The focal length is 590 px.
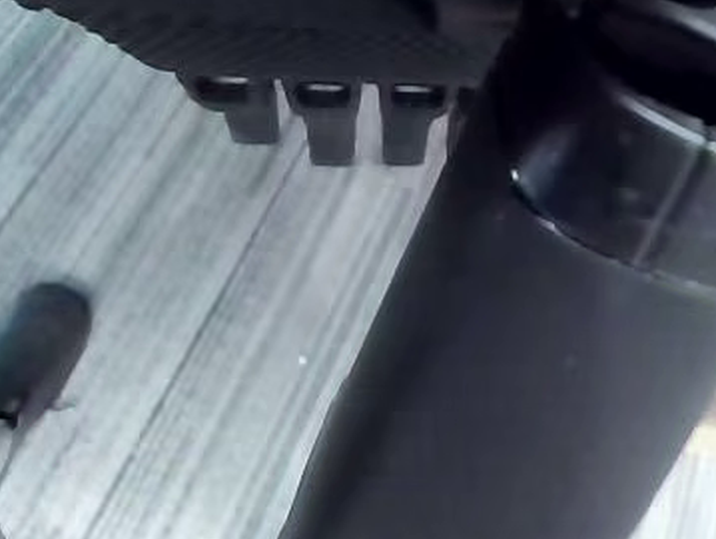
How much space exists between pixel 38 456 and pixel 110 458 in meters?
0.056

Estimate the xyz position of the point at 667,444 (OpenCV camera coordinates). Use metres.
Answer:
(0.029, 0.017, 0.055)

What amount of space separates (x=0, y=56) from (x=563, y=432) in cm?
66.9

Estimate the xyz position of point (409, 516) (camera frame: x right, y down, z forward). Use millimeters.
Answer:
(5, 24, 60)

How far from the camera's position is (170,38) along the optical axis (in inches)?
2.78

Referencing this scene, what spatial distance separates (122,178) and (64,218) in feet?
0.203

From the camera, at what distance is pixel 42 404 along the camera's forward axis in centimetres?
54.0

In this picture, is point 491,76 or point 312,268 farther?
point 312,268

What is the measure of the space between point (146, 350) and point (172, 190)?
156 mm

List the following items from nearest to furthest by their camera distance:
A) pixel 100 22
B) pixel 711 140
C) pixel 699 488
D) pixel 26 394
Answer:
pixel 711 140 < pixel 100 22 < pixel 26 394 < pixel 699 488

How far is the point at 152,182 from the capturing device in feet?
1.997

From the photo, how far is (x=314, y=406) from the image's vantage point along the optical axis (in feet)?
2.052

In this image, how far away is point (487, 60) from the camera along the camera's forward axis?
0.070 meters

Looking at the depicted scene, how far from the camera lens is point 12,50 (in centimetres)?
58.8

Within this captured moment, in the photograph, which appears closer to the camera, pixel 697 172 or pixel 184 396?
pixel 697 172

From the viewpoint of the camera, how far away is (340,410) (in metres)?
0.068

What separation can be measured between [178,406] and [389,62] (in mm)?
565

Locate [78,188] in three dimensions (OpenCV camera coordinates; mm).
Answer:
(-259, -76, 589)

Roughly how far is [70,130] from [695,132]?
637 mm

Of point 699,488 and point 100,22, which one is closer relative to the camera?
point 100,22

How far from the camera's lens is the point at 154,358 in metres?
0.589

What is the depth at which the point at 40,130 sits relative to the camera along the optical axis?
0.587 m

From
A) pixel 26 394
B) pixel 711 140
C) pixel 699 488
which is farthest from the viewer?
pixel 699 488
